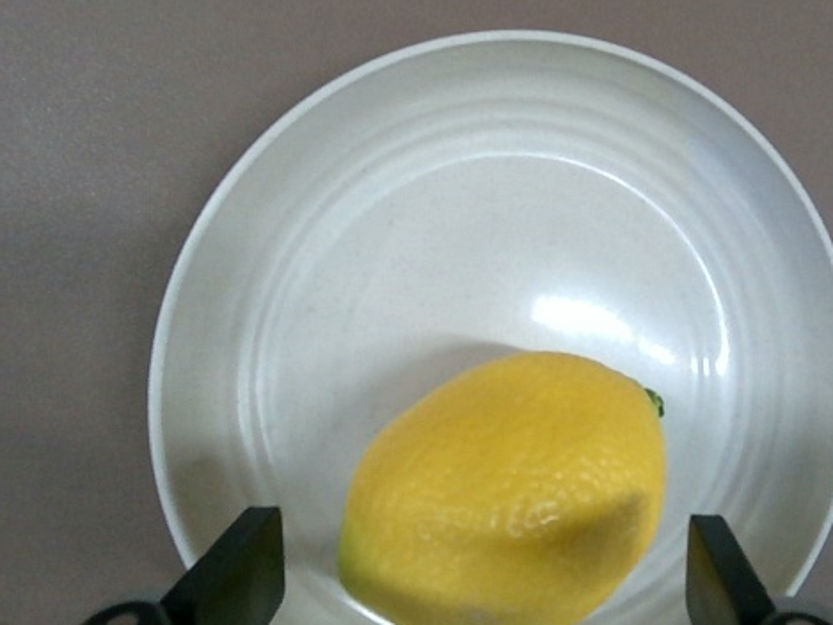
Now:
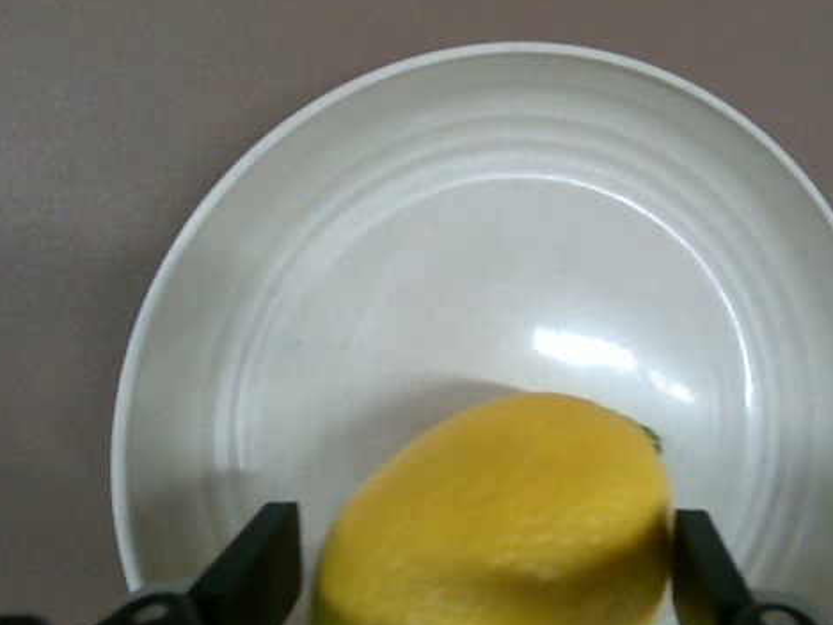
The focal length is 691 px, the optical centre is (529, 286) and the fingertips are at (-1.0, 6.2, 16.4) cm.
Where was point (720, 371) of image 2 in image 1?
[698, 333]
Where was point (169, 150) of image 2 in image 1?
[190, 131]
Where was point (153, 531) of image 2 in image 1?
[187, 476]
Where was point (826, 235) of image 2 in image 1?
[797, 208]
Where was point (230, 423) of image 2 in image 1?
[250, 381]
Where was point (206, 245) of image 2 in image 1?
[227, 221]
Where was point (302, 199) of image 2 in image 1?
[312, 177]
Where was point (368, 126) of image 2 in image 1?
[372, 110]
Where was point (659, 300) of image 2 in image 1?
[642, 268]
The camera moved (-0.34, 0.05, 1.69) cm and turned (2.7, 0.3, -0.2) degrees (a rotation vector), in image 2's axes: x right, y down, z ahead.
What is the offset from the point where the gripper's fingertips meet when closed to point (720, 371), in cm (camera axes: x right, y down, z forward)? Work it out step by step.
Match in image 1: (698, 333)
Lens distortion: small
With the camera's turn undone = (698, 333) rotated by (-2.7, -0.3, 0.2) degrees = (695, 366)
Shift in x = 695 - 720 = -25 px
Pixels from centre = 695 - 529 = 166 px
Depth = (focal length · move right - pixels from centre · move ahead) / shift = (691 · (-0.34) - 166 · 1.69) / (-25) = (-234.94 - 280.54) / (-25) = -515.48 / (-25) = 20.6 cm
Right of the camera = (x - centre x) · depth / focal length = (720 - 529) · 20.6 / 691 = 5.7 cm
Down from the camera = (y - centre y) · depth / focal length = (371 - 286) · 20.6 / 691 = 2.5 cm
Offset = (right, down, depth) - fingertips = (5.7, 2.5, 20.6) - (-1.0, 6.2, 16.4) = (6.7, -3.7, 4.2) cm
If I closed now, would that point be between the fingertips? no
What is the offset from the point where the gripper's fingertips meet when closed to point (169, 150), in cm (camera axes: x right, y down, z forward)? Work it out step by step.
Match in image 1: (190, 131)
Lens distortion: small
With the camera's turn undone = (190, 131) rotated by (-2.7, -0.3, 0.2) degrees = (189, 163)
Shift in x = 189 - 169 = 20 px
Pixels from centre = 189 - 529 = -340 px
Depth = (focal length · move right - pixels from centre · move ahead) / shift = (691 · (-0.34) - (-340) · 1.69) / 20 = (-234.94 - (-574.6)) / 20 = 339.66 / 20 = 17.0 cm
Right of the camera = (x - centre x) · depth / focal length = (169 - 529) · 17.0 / 691 = -8.9 cm
Down from the camera = (y - centre y) · depth / focal length = (150 - 286) · 17.0 / 691 = -3.3 cm
Offset = (right, down, depth) - fingertips = (-8.9, -3.3, 17.0) - (-1.0, 6.2, 16.4) = (-7.9, -9.5, 0.6) cm
If I closed now, would that point be between the fingertips? no
